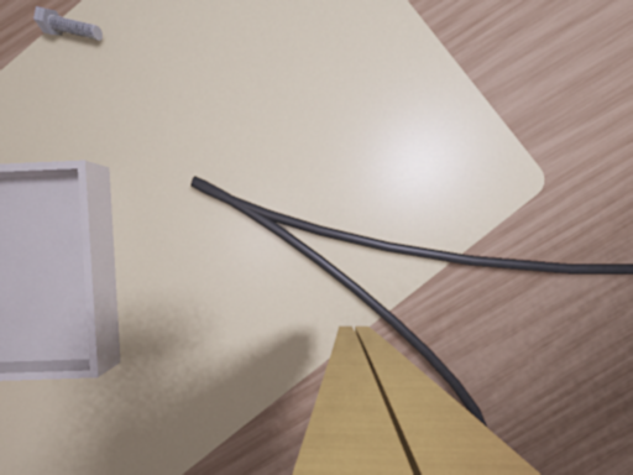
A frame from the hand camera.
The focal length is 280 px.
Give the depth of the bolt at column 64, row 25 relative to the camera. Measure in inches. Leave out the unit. 6.5
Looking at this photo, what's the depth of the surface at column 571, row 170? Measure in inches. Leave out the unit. 6.9
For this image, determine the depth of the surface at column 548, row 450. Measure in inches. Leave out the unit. 7.1
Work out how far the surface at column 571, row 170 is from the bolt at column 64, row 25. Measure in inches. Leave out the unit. 12.7
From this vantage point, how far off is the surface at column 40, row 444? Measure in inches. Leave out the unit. 7.2
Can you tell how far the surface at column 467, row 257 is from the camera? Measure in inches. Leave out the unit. 6.6
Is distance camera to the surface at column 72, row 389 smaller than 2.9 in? no
